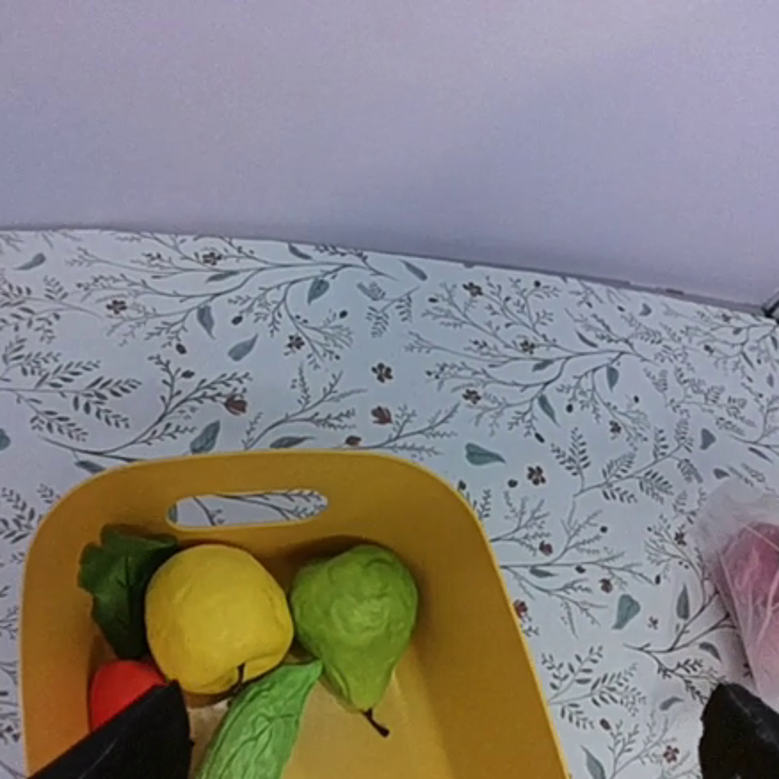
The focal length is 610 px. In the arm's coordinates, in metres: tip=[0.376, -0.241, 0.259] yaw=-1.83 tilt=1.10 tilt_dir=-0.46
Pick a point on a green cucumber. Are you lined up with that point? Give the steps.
Green cucumber: pixel (249, 751)
Going straight down, the gripper lands at: (284, 761)
Error right in the picture ≈ -0.018 m
Error up in the picture ≈ 0.003 m
Picture right, in the arm's axes = (cos(yaw), sin(yaw)) = (cos(-1.83), sin(-1.83)) = (-0.256, -0.967)
Picture up, in the arm's axes = (-sin(yaw), cos(yaw)) = (0.967, -0.256)
Move = error right · picture right + error up · picture up = -0.018 · (-0.256, -0.967) + 0.003 · (0.967, -0.256) = (0.008, 0.017) m
Goal = tip + move = (0.376, -0.241) + (0.008, 0.017) = (0.384, -0.224) m
Length of the move = √(0.008² + 0.017²) = 0.019 m
Lined up (within 0.02 m)? 0.019 < 0.02, so yes
